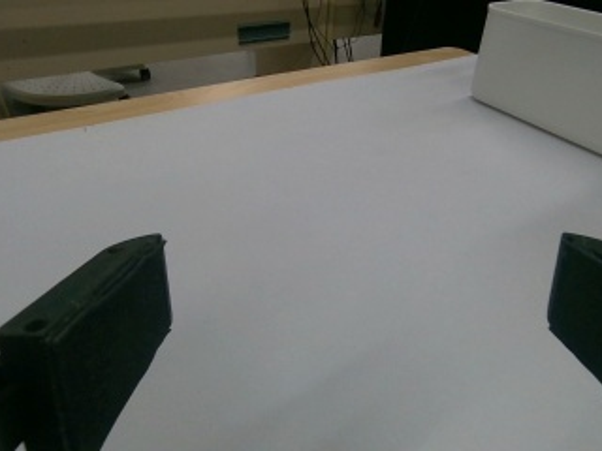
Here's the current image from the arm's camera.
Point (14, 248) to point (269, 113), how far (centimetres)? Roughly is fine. About 24cm
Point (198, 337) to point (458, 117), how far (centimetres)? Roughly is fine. About 34cm
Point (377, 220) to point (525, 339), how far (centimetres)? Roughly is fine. About 11cm
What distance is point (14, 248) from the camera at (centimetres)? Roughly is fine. About 24cm
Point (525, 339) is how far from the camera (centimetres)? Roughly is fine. About 20cm
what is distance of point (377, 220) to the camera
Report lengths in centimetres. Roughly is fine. About 28cm
